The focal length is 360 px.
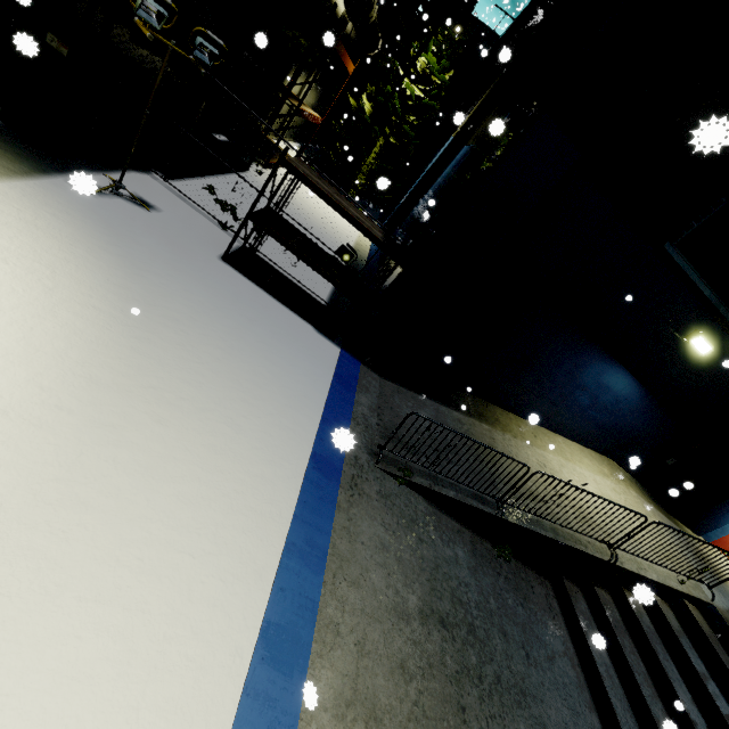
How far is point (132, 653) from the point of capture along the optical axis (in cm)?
241

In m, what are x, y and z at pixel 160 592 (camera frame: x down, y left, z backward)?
(1.70, 1.52, -2.71)

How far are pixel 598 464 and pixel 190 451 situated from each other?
30.2 feet

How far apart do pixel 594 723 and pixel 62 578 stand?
633 cm

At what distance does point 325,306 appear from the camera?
7988 mm

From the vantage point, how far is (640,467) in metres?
9.48

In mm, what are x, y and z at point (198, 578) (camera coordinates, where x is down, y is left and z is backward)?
(1723, 1337, -2941)

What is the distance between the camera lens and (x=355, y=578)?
12.7ft

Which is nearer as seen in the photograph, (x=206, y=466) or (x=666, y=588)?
(x=206, y=466)

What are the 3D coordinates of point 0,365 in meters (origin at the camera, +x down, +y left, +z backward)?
(0.00, 3.06, -3.06)

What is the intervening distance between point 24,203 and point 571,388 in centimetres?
1016

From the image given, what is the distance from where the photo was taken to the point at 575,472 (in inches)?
316

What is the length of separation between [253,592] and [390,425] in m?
3.61

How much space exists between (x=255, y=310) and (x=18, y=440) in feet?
12.5

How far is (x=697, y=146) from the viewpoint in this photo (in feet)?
4.32

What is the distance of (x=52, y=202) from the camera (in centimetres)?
481

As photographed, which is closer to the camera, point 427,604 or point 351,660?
point 351,660

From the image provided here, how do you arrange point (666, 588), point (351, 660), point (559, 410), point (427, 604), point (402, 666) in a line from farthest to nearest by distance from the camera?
point (559, 410)
point (666, 588)
point (427, 604)
point (402, 666)
point (351, 660)

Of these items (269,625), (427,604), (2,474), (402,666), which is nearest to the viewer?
(2,474)

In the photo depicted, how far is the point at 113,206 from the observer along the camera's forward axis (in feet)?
18.4

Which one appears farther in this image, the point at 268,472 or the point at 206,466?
the point at 268,472

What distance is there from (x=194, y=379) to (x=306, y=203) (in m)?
11.0

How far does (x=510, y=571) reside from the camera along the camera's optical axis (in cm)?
581
